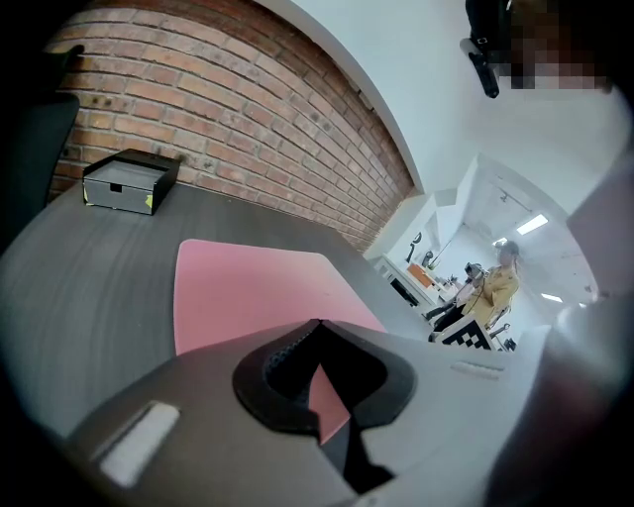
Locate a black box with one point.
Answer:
[127,180]

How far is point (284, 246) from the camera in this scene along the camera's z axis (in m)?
0.465

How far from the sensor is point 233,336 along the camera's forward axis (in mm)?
176

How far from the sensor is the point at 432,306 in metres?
0.942

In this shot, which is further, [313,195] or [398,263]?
[398,263]

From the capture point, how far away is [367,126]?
61.6 cm

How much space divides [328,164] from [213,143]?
19.82 inches

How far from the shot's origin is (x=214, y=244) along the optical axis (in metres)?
0.291

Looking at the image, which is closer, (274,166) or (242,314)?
(242,314)

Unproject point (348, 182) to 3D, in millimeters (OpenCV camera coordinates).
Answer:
(167, -397, 811)

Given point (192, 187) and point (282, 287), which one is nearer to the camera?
point (282, 287)

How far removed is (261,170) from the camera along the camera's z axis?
21.10 inches

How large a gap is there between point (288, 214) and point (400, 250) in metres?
1.274

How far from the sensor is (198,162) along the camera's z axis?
390 mm

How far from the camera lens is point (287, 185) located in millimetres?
641

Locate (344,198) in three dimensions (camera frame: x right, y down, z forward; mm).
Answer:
(152, -321, 873)

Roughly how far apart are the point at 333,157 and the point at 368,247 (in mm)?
995

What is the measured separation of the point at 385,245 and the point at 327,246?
92.8 cm
